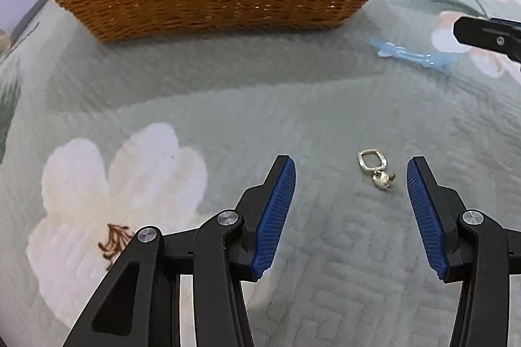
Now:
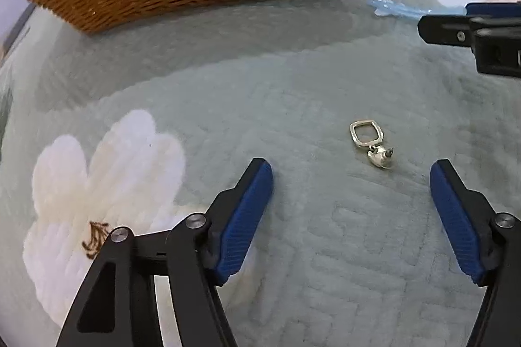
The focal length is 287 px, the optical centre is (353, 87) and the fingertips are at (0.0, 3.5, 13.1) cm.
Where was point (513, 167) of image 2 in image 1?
[498, 195]
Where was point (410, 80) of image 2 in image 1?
[408, 116]
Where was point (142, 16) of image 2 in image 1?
[161, 33]
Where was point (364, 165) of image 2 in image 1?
[369, 187]
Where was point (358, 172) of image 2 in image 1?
[364, 192]
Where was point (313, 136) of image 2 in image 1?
[325, 160]
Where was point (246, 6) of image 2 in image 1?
[262, 37]
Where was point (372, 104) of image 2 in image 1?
[376, 135]
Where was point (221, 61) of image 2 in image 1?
[240, 87]
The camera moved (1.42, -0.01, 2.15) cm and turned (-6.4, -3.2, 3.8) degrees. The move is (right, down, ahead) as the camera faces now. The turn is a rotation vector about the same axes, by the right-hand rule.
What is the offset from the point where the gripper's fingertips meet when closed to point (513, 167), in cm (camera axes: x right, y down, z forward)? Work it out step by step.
Match in image 1: (498, 195)
Lens distortion: too large to triangulate
Depth by eye ≈ 13.3 cm
Right of the camera ≈ 8.6 cm
Down from the camera ≈ 4.3 cm
From the fingertips = (right, down, depth) - fingertips = (8.6, 4.3, 13.3) - (0.0, 3.5, 13.1) = (8.6, 0.8, 0.2) cm
If I closed now, would that point be between the fingertips? no
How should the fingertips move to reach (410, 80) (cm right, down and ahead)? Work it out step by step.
Match in image 1: (408, 116)
Lens distortion: small
Without the rotation = (408, 116) rotated by (6.4, 3.2, -3.8) degrees = (425, 80)
Shift in x = 425 - 410 = 15 px
Pixels from centre = 425 - 353 = 72 px
Depth = (focal length · move right - pixels from centre · move ahead) / shift = (287 · 1.42 - 72 · 2.15) / 15 = (407.54 - 154.8) / 15 = 252.74 / 15 = 16.8 cm
Right of the camera = (x - centre x) · depth / focal length = (410 - 353) · 16.8 / 287 = 3.3 cm
Down from the camera = (y - centre y) · depth / focal length = (80 - 87) · 16.8 / 287 = -0.4 cm
From the fingertips = (right, down, depth) - fingertips = (3.3, -0.4, 16.8) - (0.0, 3.5, 13.1) = (3.3, -3.9, 3.7) cm
If I closed now, would that point be between the fingertips? no
